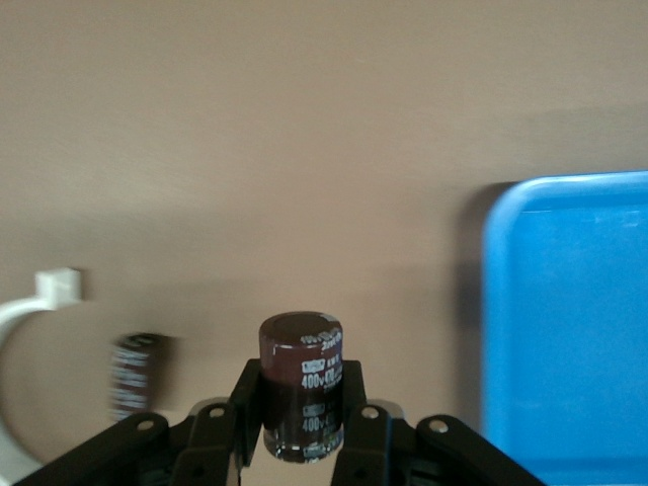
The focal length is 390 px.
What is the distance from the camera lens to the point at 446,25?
0.841 feet

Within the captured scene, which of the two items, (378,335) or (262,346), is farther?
(378,335)

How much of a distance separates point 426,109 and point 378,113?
0.108 feet

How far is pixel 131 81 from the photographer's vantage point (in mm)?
269

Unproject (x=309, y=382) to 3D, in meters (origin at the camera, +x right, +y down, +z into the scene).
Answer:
(-0.006, 0.045, 0.130)

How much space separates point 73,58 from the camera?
0.880 ft

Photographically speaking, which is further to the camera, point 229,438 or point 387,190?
point 387,190

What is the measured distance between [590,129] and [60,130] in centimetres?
36.8

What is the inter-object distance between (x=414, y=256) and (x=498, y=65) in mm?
139

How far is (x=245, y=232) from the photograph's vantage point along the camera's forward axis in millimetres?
282

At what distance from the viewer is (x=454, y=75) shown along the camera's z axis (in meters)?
0.261

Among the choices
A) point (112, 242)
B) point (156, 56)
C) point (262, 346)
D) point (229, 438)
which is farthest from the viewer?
point (112, 242)

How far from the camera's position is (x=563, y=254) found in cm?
27.4

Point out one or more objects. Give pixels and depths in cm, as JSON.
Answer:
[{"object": "capacitor", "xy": [301, 385], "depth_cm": 13.0}]

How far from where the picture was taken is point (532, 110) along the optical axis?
26.2cm

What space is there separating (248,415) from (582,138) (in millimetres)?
274

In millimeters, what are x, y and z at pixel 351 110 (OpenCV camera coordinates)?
(17, -93, 267)

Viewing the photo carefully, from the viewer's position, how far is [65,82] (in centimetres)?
27.1
